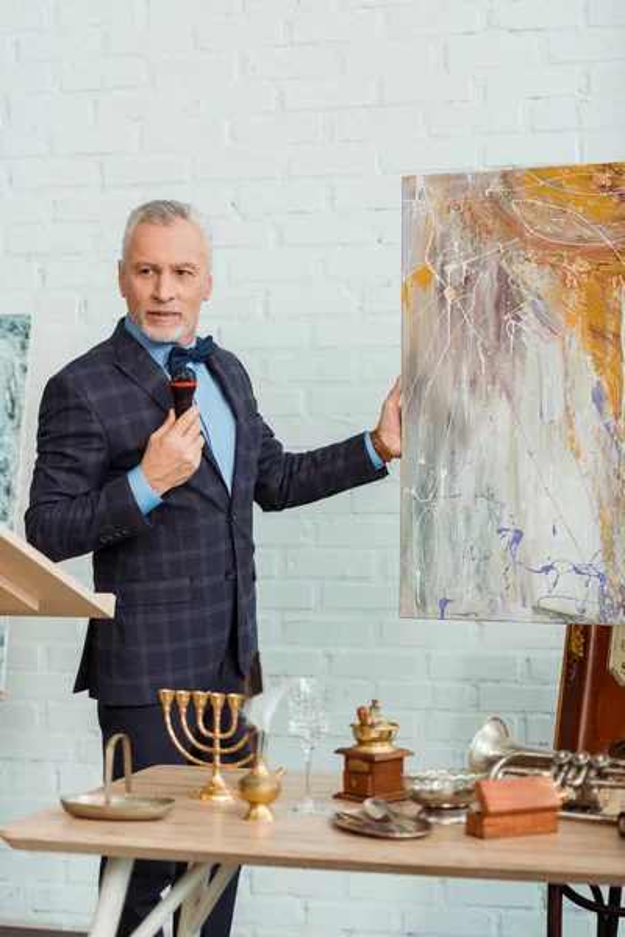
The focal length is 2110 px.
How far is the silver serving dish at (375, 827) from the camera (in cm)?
279.2
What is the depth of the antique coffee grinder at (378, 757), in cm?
298.9
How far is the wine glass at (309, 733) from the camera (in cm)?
295.8
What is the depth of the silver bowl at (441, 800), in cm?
286.1
